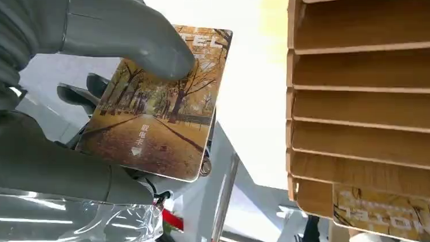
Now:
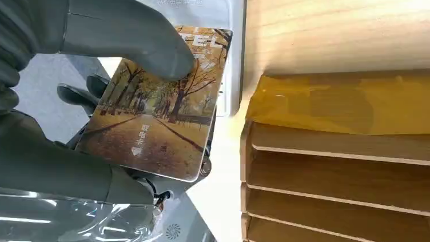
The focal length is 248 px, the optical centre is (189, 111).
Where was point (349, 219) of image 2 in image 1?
[397, 71]
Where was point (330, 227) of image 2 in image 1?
[376, 81]
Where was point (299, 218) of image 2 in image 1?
[341, 78]
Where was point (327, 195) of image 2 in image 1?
[377, 43]
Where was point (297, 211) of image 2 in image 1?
[338, 73]
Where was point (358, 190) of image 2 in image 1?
[414, 33]
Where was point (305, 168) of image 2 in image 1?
[349, 25]
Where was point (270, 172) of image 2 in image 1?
[309, 35]
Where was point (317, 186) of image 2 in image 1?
[364, 37]
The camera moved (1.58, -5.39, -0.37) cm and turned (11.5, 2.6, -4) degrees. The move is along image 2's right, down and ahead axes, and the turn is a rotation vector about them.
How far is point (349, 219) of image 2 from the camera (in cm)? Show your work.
Match in image 1: (397, 71)
Lens distortion: small
With the camera's turn undone = (397, 71) rotated by (-11.5, -2.6, 4) degrees = (378, 135)
Parallax in y = 135 - 219 = -84 px
Pixels from centre = 135 - 111 = 24 px
Depth = (focal length · move down - pixels from centre · move ahead) / parallax = (248 · (-5.39) - 24 · (-0.37)) / (-84) = (-1336.72 - (-8.88)) / (-84) = -1327.84 / (-84) = 15.8 cm
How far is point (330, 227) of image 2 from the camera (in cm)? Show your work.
Match in image 1: (376, 81)
Lens distortion: small
With the camera's turn undone = (376, 81) rotated by (-11.5, -2.6, 4) degrees = (359, 143)
Parallax in y = 143 - 227 = -84 px
Pixels from centre = 143 - 111 = 32 px
Depth = (focal length · move down - pixels from centre · move ahead) / parallax = (248 · (-5.39) - 32 · (-0.37)) / (-84) = (-1336.72 - (-11.84)) / (-84) = -1324.88 / (-84) = 15.8 cm
